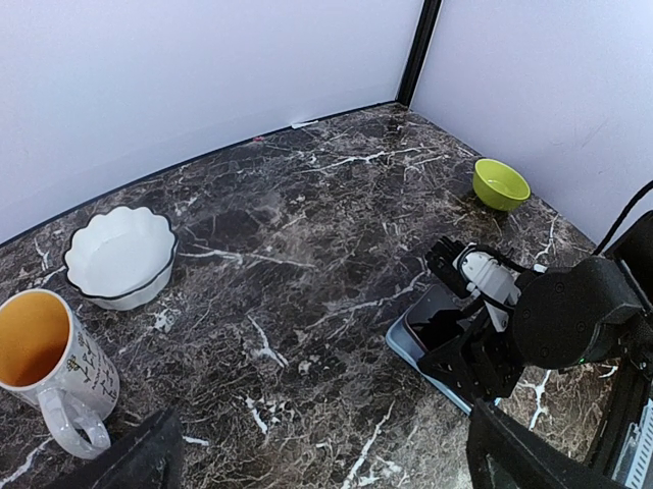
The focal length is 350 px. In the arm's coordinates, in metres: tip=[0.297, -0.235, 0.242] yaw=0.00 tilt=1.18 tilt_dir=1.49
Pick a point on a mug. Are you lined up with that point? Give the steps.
Mug: pixel (76, 369)
Spot straight below the gripper: (280, 485)
Offset right in the image ≈ -0.161 m
Offset up in the image ≈ 0.052 m
Image right, in the arm's axes = (cos(yaw), sin(yaw)) = (cos(0.00), sin(0.00)) = (1.000, 0.000)
Image up, in the arm's axes = (-sin(yaw), cos(yaw)) = (0.000, 1.000)
Move = offset right · image right + offset up · image up = -0.161 · (1.000, 0.000) + 0.052 · (0.000, 1.000) = (-0.161, 0.052) m
Target = tip + move = (0.297, -0.235) + (-0.161, 0.052) = (0.136, -0.183) m
Distance to move = √((-0.161)² + 0.052²) = 0.169 m
Lined up (within 0.02 m)? 0.169 ≥ 0.02, so no
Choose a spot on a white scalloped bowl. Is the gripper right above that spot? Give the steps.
White scalloped bowl: pixel (118, 259)
Spot straight below the gripper: (280, 485)
Offset right in the image ≈ -0.211 m
Offset up in the image ≈ 0.226 m
Image right, in the arm's axes = (cos(yaw), sin(yaw)) = (cos(0.00), sin(0.00)) = (1.000, 0.000)
Image up, in the arm's axes = (-sin(yaw), cos(yaw)) = (0.000, 1.000)
Move = offset right · image right + offset up · image up = -0.211 · (1.000, 0.000) + 0.226 · (0.000, 1.000) = (-0.211, 0.226) m
Target = tip + move = (0.297, -0.235) + (-0.211, 0.226) = (0.086, -0.009) m
Distance to move = √((-0.211)² + 0.226²) = 0.309 m
Lined up (within 0.02 m)? 0.309 ≥ 0.02, so no
